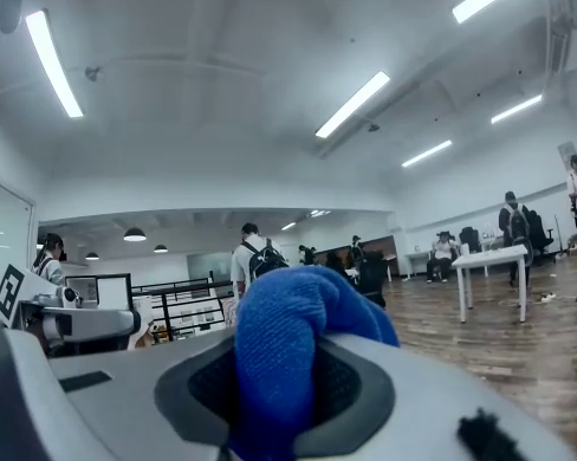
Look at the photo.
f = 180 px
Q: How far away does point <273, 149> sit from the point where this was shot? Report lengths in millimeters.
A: About 3461 mm.
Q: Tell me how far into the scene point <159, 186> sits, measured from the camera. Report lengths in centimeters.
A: About 226.7 cm.
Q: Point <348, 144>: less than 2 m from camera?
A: No.
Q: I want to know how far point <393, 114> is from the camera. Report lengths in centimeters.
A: About 283.7 cm.
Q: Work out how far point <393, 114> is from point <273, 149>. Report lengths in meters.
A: About 2.474 m.
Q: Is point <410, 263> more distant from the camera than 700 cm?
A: No.
